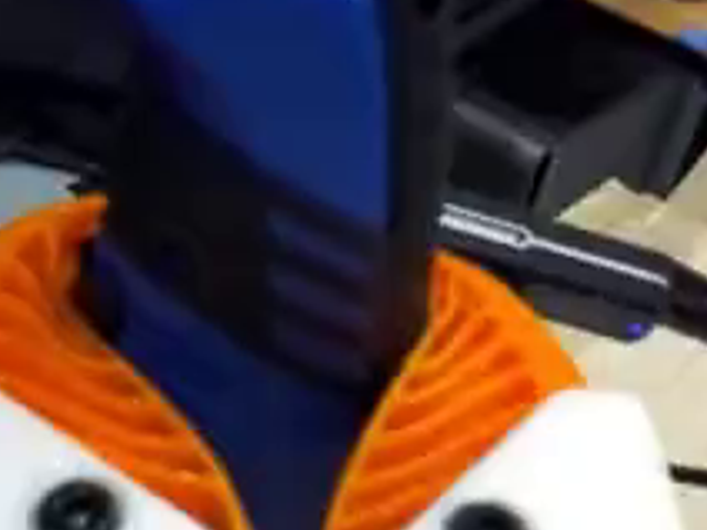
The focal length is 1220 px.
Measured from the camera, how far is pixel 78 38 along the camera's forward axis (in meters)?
1.634

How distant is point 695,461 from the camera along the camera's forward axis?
669mm

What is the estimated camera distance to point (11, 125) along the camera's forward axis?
1.651 meters

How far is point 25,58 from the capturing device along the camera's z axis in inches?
61.99

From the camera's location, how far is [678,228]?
33.15 inches

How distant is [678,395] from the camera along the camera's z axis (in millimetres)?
709

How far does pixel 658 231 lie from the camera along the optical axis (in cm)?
83.4

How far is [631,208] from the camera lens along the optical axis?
0.850 meters
